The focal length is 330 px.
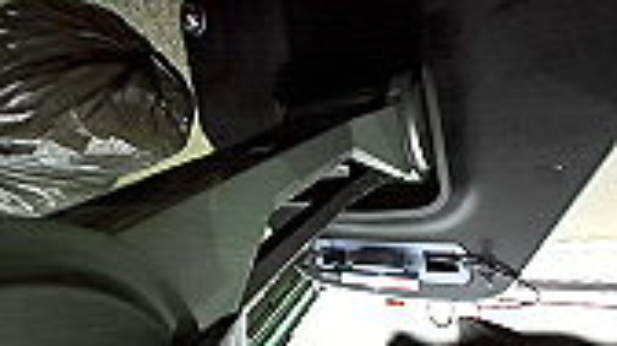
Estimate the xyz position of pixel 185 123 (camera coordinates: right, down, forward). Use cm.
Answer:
(-17.7, -7.2, 48.0)

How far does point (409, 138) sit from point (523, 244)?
188 millimetres

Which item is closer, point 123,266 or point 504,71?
point 123,266

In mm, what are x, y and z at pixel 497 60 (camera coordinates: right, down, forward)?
(201, -119, 351)

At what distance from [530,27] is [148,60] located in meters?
0.434

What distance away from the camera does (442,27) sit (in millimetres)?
370

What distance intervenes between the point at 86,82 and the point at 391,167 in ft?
1.099

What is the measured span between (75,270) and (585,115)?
16.45 inches

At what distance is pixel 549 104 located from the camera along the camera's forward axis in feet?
1.106

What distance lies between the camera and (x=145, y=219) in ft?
0.430

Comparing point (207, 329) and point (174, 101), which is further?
point (174, 101)

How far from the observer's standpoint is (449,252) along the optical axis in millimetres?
425

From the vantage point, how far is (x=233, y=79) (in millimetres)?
557

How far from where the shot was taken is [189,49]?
0.598 metres

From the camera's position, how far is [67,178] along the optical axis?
38.9 cm

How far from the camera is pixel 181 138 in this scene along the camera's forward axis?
19.18 inches

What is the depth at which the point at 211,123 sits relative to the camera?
1.999 ft

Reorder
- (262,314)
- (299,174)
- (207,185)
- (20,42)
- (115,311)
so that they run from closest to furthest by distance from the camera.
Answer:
1. (115,311)
2. (207,185)
3. (299,174)
4. (20,42)
5. (262,314)

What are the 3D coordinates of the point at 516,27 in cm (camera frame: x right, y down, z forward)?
(21.2, -14.8, 33.8)

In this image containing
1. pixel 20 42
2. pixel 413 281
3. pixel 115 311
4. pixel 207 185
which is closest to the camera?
pixel 115 311

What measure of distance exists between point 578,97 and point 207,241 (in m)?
0.371

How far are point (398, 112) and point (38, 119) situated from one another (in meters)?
0.367

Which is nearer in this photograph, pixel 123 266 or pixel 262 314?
pixel 123 266
